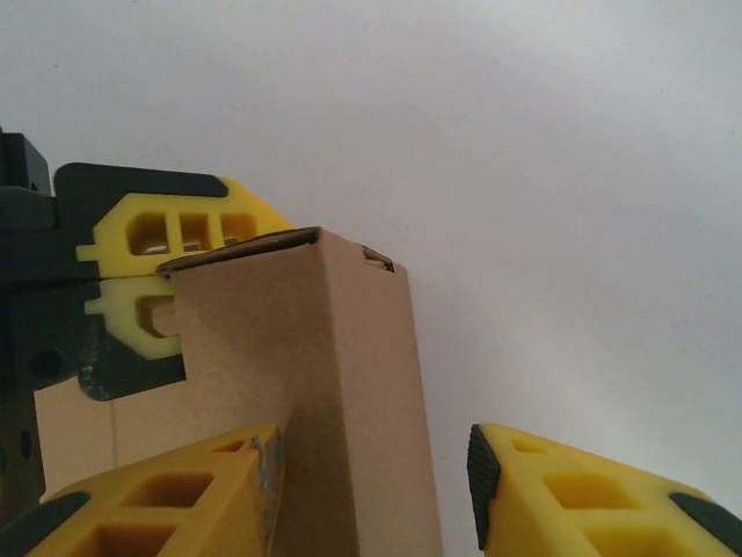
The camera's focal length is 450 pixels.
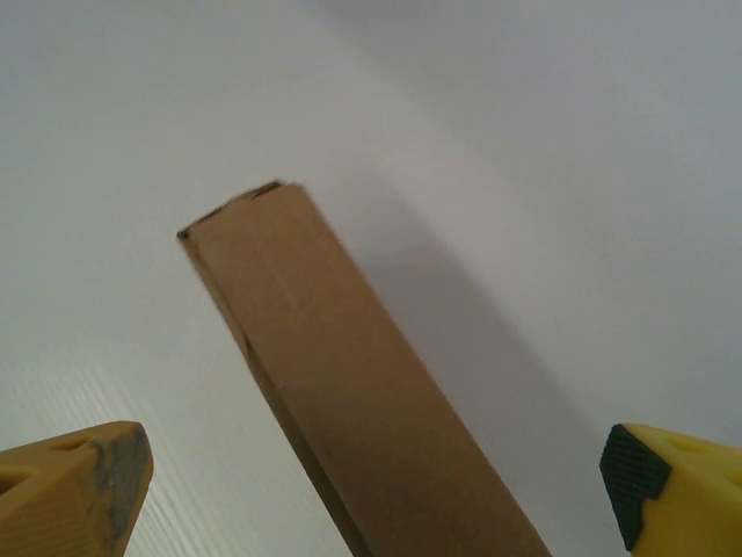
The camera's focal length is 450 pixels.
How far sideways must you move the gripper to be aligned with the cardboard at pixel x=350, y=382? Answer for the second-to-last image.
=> About 0.6 cm to the left.
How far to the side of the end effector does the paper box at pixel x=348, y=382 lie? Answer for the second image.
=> I'd say 0.8 cm to the left.
